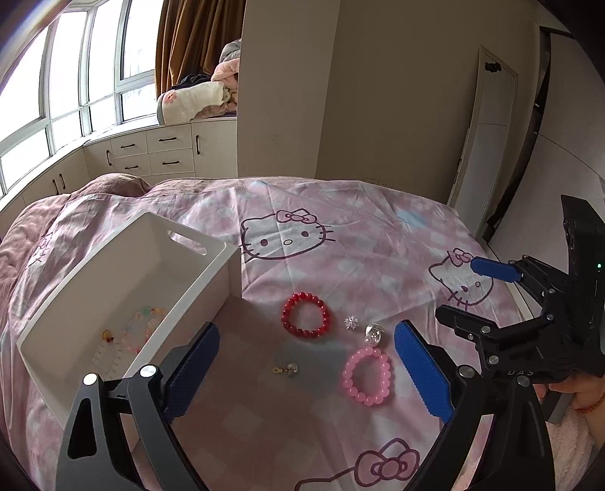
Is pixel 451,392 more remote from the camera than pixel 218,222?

No

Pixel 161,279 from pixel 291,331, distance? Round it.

Going straight from pixel 161,279 to pixel 291,331 covers 9 inches.

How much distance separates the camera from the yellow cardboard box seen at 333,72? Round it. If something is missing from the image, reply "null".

null

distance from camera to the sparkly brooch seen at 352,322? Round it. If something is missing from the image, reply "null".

The estimated depth of the sparkly brooch seen at 352,322 from the camera is 12 inches.

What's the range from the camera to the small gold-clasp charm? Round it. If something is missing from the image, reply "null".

In this image, the depth of the small gold-clasp charm is roughly 10 inches.

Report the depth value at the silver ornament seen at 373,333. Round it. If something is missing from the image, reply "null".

The z-distance from the camera to the silver ornament seen at 373,333 is 12 inches.

